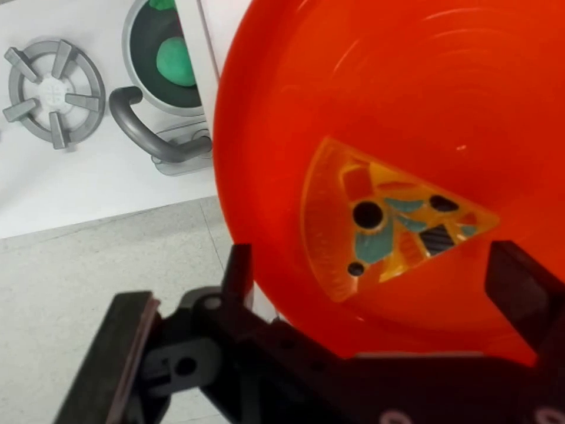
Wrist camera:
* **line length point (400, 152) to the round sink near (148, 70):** 49 centimetres
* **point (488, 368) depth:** 9 centimetres
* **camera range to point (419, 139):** 16 centimetres
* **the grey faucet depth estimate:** 42 centimetres
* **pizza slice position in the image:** (397, 220)
